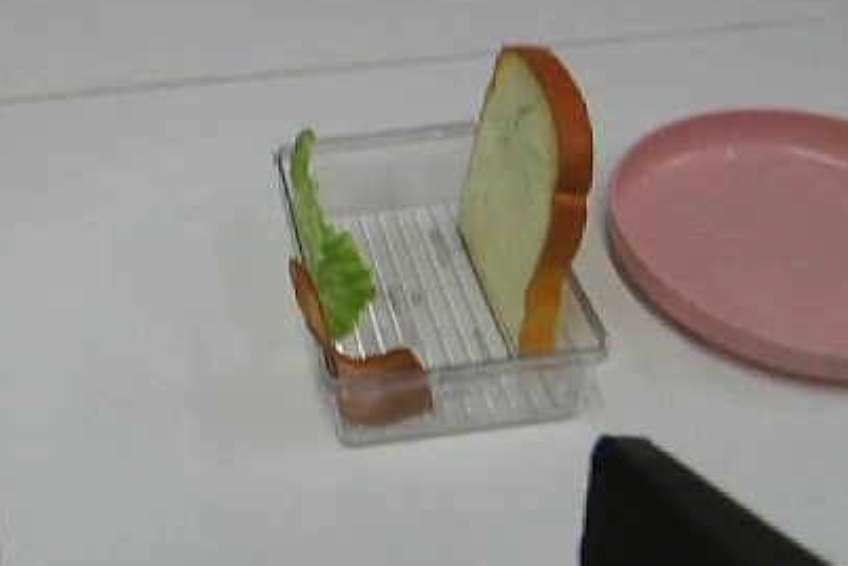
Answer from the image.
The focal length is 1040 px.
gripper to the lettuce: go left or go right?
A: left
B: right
B
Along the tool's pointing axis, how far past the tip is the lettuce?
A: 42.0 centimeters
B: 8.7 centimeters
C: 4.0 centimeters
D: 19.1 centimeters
A
